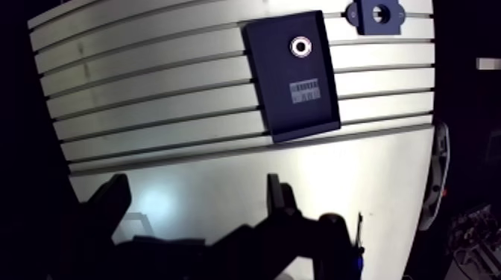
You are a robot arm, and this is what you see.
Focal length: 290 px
The breadth of the small white label is about 35 mm.
End to end, the small white label spans about 51 mm.
Judging by eye, the small white label is 482 mm from the camera.
